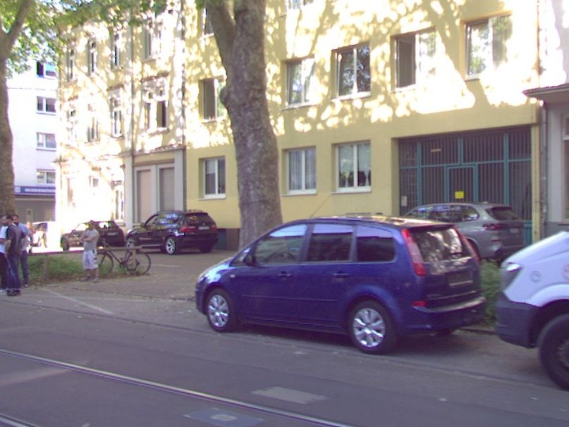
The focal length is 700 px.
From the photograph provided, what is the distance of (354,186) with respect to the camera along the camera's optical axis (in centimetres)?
2685

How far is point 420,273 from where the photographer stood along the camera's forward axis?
7739 mm

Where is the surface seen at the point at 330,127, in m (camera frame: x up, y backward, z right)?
(3.07, -25.70, 1.71)

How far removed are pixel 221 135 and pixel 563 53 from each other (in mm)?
14791

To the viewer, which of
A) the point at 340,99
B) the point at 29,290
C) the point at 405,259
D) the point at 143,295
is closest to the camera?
the point at 405,259

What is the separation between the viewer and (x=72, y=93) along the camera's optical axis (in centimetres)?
3930

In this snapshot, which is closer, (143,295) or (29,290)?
(143,295)

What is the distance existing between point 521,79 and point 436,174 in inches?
225

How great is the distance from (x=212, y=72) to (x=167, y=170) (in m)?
5.42

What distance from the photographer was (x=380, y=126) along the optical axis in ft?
79.2

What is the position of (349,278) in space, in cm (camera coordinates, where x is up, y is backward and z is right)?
(-74, -825, 77)

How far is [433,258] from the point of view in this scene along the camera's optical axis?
8013 millimetres

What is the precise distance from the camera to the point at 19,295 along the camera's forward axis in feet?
50.5

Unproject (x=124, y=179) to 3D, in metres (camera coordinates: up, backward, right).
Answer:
(1.69, -35.50, -8.05)

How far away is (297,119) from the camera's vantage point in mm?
26808

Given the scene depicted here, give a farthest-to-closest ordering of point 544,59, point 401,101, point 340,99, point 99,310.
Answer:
point 340,99
point 401,101
point 544,59
point 99,310

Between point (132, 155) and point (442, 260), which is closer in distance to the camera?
point (442, 260)

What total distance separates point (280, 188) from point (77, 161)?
27806 mm

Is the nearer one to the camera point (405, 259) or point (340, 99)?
point (405, 259)

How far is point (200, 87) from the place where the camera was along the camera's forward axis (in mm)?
31275

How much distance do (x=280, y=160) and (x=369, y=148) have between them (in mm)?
12123

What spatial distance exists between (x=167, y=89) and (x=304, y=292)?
84.6ft

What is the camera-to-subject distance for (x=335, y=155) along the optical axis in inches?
1019
